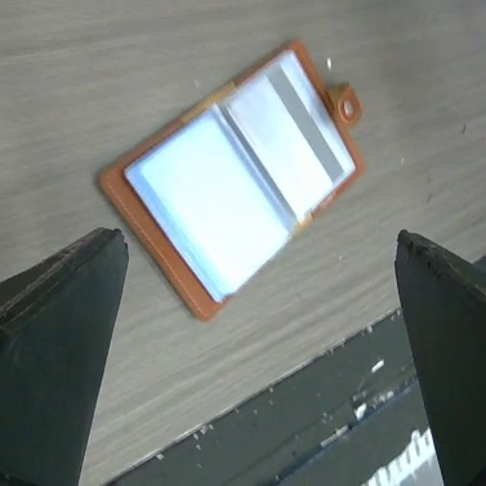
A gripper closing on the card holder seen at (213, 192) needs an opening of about 4 inches.
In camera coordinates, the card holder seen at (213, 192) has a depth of 11 inches.
